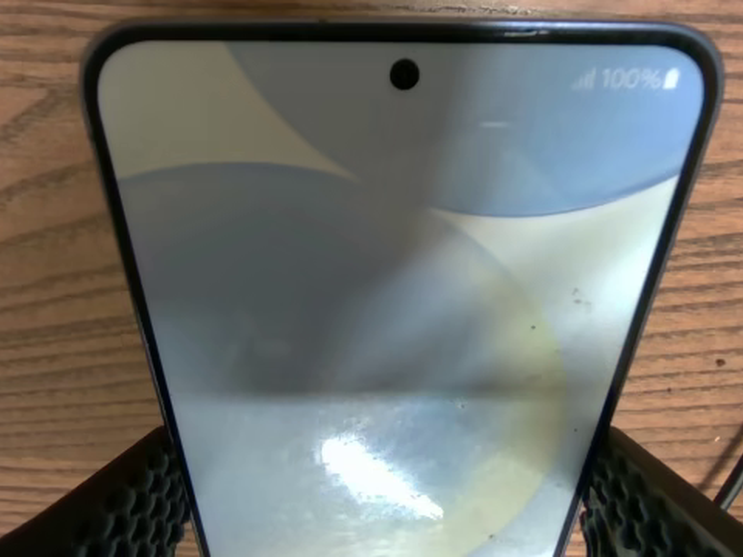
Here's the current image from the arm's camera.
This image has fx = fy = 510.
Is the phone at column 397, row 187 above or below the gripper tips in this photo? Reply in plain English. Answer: The phone at column 397, row 187 appears above the gripper tips in the photo.
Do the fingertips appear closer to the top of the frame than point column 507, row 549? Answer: Yes.
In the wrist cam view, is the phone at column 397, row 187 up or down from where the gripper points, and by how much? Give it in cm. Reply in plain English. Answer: 5.4 cm up relative to the gripper axis.
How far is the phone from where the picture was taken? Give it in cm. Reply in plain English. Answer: Roughly 6.4 cm.
